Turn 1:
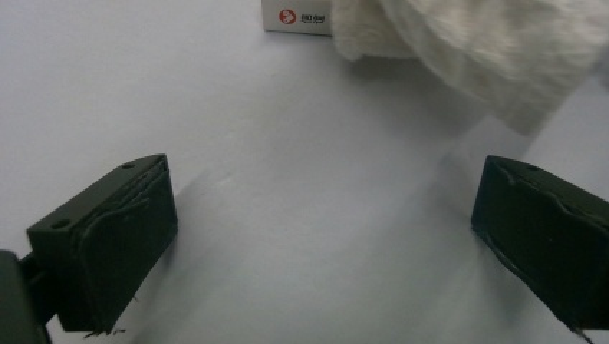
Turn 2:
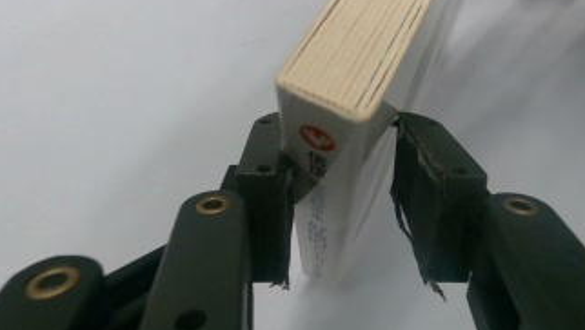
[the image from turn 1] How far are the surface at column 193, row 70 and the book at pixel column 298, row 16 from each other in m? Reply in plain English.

Straight-line distance, the surface at column 193, row 70 to the book at pixel column 298, row 16: 0.046 meters.

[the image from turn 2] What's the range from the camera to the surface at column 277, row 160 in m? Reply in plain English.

The camera sees the surface at column 277, row 160 at a depth of 0.086 meters.

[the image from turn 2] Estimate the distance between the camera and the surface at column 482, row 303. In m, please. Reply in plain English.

The camera sees the surface at column 482, row 303 at a depth of 0.070 meters.

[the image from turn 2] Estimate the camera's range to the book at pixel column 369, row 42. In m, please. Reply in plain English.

Looking through the camera, the book at pixel column 369, row 42 is about 0.078 meters away.

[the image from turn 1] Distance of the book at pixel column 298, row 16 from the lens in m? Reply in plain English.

The book at pixel column 298, row 16 is at a depth of 0.122 meters.

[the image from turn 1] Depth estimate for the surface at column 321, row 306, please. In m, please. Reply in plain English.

Relative to the camera, the surface at column 321, row 306 sits at a depth of 0.089 meters.

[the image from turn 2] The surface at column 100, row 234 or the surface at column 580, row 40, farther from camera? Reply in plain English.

Between the surface at column 580, row 40 and the surface at column 100, row 234, the one that lies farther from the camera is the surface at column 580, row 40.

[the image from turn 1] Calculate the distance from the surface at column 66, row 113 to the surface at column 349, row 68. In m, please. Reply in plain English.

The distance of the surface at column 66, row 113 from the surface at column 349, row 68 is about 0.107 meters.

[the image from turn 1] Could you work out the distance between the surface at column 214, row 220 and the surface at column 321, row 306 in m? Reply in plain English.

The segment joining the surface at column 214, row 220 and the surface at column 321, row 306 has a length of 0.041 meters.

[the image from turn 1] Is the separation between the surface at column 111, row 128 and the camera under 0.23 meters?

Yes

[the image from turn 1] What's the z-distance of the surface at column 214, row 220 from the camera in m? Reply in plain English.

From where the picture was taken, the surface at column 214, row 220 is about 0.098 meters away.

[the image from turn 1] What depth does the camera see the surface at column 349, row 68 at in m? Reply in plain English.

The estimated depth of the surface at column 349, row 68 from the camera is 0.122 meters.

